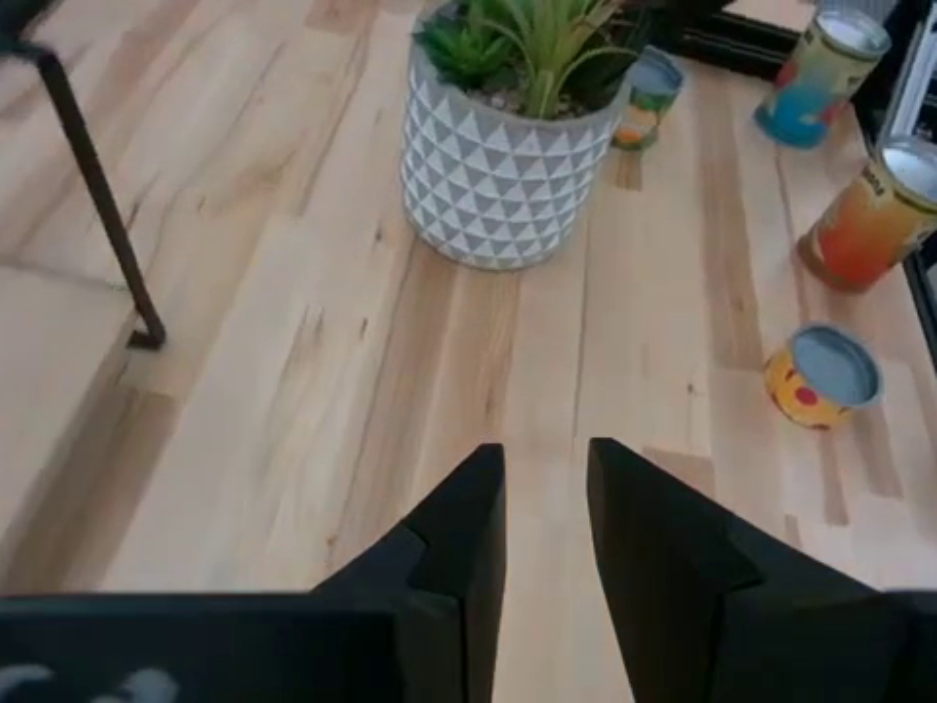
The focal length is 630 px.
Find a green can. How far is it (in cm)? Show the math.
Pixel: (656, 77)
Edge pixels: (620, 148), (667, 56)
Apparent size = sqrt((667 - 620)^2 + (148 - 56)^2) = 103 px
True size ≈ 8.0 cm
Distance from the camera = focal length * true size / apparent size = 630 * 8.0 / 103 = 48.9 cm
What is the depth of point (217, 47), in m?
0.504
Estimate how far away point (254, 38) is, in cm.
51.9
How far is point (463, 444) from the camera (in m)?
0.368
